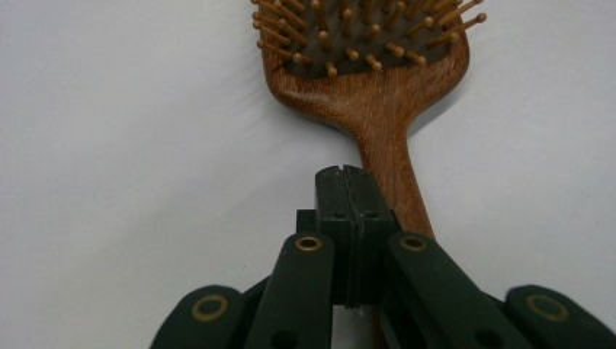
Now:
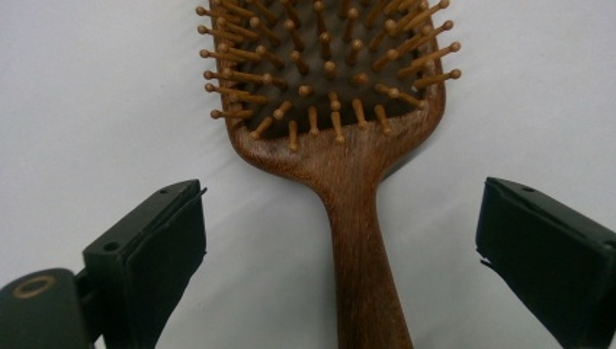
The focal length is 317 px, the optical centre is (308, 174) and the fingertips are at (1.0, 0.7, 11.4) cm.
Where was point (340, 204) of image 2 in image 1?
[374, 136]
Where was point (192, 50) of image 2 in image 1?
[230, 33]
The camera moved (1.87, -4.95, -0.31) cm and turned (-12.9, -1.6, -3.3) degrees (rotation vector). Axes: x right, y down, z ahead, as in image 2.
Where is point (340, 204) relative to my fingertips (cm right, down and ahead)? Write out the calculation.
Same point in image 1: (374, 136)
Lens distortion: small
With the camera's turn undone = (374, 136) rotated by (12.9, 1.6, 3.3) degrees = (391, 64)
Disparity in y = 64 − 204 = -140 px
Pixels from centre = 64 − 174 = -110 px
Depth = (focal length × move down − pixels from centre × move ahead) ÷ disparity = (317 × (-4.95) − (-110) × (-0.31)) ÷ (-140) = (-1569.15 − 34.1) ÷ (-140) = -1603.25 ÷ (-140) = 11.5 cm
Right of the camera = (x − centre x) × depth ÷ focal length = (340 − 308) × 11.5 ÷ 317 = 1.2 cm
Down from the camera = (y − centre y) × depth ÷ focal length = (204 − 174) × 11.5 ÷ 317 = 1.1 cm
From the fingertips = (right, down, depth) − fingertips = (1.2, 1.1, 11.5) − (1.0, 0.7, 11.4) = (0.2, 0.4, 0.1) cm
Between the fingers? yes
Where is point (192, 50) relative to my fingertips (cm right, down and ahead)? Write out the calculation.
Same point in image 1: (230, 33)
Lens distortion: small
With the camera's turn undone = (230, 33) rotated by (12.9, 1.6, 3.3) degrees = (240, -67)
Disparity in y = -67 − 50 = -117 px
Pixels from centre = -67 − 174 = -241 px
Depth = (focal length × move down − pixels from centre × move ahead) ÷ disparity = (317 × (-4.95) − (-241) × (-0.31)) ÷ (-117) = (-1569.15 − 74.71) ÷ (-117) = -1643.86 ÷ (-117) = 14.1 cm
Right of the camera = (x − centre x) × depth ÷ focal length = (192 − 308) × 14.1 ÷ 317 = -5.2 cm
Down from the camera = (y − centre y) × depth ÷ focal length = (50 − 174) × 14.1 ÷ 317 = -5.5 cm
From the fingertips = (right, down, depth) − fingertips = (-5.2, -5.5, 14.1) − (1.0, 0.7, 11.4) = (-6.2, -6.2, 2.7) cm
Between the fingers? no
